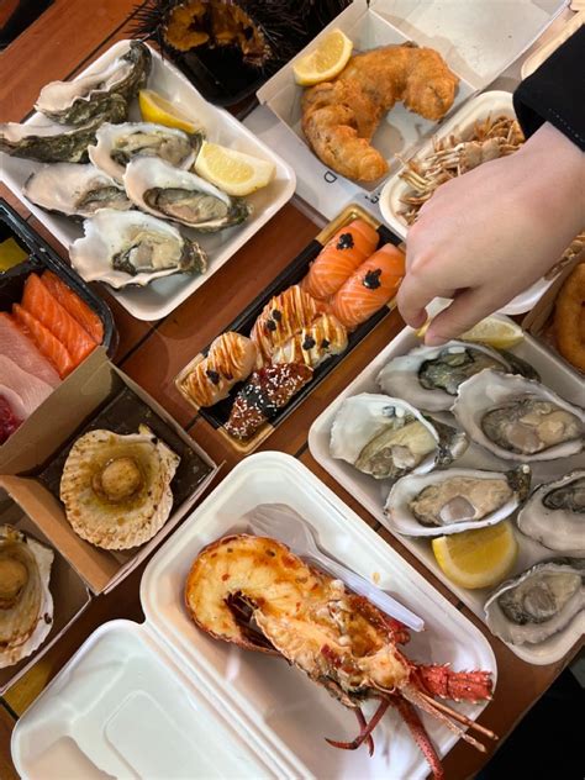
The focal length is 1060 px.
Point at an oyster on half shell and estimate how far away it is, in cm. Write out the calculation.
Location: (454, 500)
Edges: (384, 511), (528, 488)
Size in pixels = √((528 - 384)² + (511 - 488)²) = 146 px
True size ≈ 10.2 cm
Depth = focal length · true size / size in pixels = 1060 · 10.2 / 146 = 74.1 cm
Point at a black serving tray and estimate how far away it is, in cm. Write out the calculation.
Location: (259, 304)
Edges: (220, 430), (370, 215)
Size in pixels = √((370 - 220)² + (430 - 215)²) = 262 px
True size ≈ 20.3 cm
Depth = focal length · true size / size in pixels = 1060 · 20.3 / 262 = 82.1 cm
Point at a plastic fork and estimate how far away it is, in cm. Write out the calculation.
Location: (311, 549)
Edges: (256, 507), (422, 630)
Size in pixels = √((422 - 256)² + (630 - 507)²) = 207 px
True size ≈ 15.0 cm
Depth = focal length · true size / size in pixels = 1060 · 15.0 / 207 = 76.8 cm
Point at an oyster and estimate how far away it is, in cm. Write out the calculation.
Location: (443, 372)
Edges: (378, 384), (530, 365)
Size in pixels = √((530 - 378)² + (384 - 365)²) = 153 px
True size ≈ 11.0 cm
Depth = focal length · true size / size in pixels = 1060 · 11.0 / 153 = 76.2 cm
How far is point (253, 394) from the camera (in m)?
0.786
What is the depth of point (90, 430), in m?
0.808
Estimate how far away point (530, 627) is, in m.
0.723
